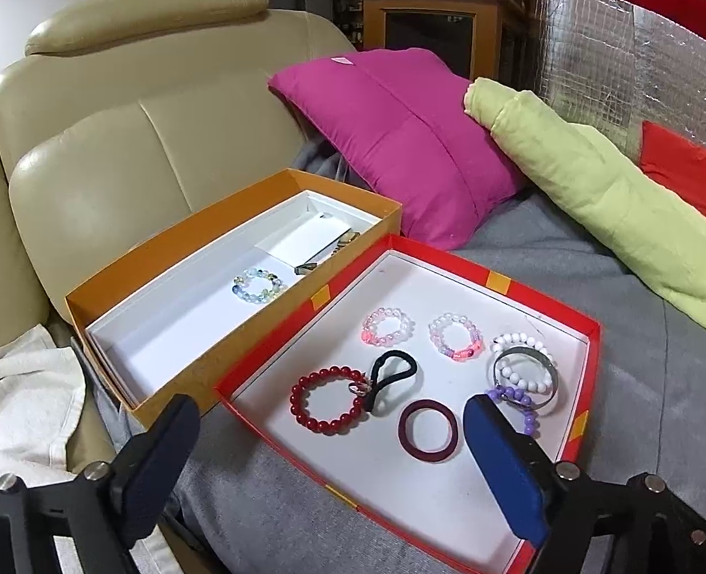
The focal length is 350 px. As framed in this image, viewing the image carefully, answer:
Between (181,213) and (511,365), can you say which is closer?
(511,365)

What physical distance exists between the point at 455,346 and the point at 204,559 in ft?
0.957

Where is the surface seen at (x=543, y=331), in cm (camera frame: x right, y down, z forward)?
(19.4, 4.3, 31.8)

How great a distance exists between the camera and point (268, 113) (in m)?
0.511

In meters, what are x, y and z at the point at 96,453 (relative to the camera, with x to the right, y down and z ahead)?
(-0.242, 0.158, 0.240)

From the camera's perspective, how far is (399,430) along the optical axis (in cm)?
24.3

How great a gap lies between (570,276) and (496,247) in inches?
4.39

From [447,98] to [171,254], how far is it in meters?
0.454

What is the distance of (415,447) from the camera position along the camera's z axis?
231 millimetres

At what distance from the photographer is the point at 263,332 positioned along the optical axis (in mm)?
285

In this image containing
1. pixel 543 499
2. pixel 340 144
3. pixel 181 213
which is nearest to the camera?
pixel 543 499

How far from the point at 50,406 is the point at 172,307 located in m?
0.187

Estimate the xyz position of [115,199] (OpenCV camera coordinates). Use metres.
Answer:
(-0.302, -0.116, 0.365)

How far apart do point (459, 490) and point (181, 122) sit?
21.28 inches

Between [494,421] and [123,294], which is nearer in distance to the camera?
[494,421]

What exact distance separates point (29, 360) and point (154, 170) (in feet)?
0.974

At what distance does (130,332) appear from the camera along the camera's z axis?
0.314 meters

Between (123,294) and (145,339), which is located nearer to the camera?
(145,339)

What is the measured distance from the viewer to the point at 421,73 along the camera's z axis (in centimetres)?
50.7

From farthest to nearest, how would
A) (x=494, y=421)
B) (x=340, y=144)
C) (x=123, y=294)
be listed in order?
(x=340, y=144)
(x=123, y=294)
(x=494, y=421)

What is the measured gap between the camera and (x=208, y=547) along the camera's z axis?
0.688 feet

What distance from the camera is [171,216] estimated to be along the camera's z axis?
406mm

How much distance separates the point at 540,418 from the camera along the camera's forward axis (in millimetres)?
245
